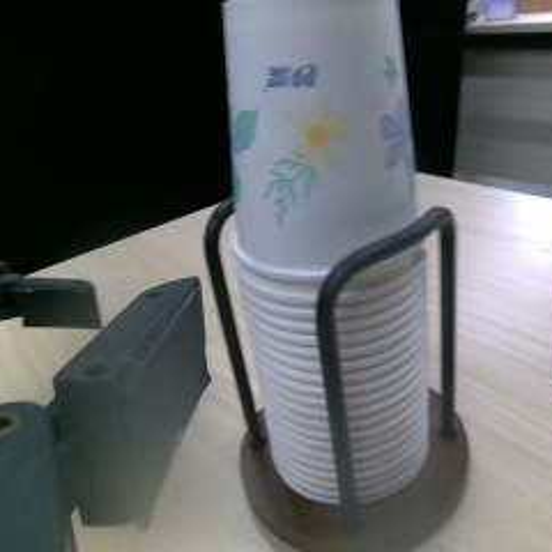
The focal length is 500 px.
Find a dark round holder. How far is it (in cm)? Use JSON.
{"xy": [387, 523], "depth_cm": 19.6}
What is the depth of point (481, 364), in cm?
29.1
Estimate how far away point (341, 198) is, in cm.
15.2
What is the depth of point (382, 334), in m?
0.17
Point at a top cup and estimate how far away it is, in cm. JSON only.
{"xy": [316, 67], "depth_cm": 13.8}
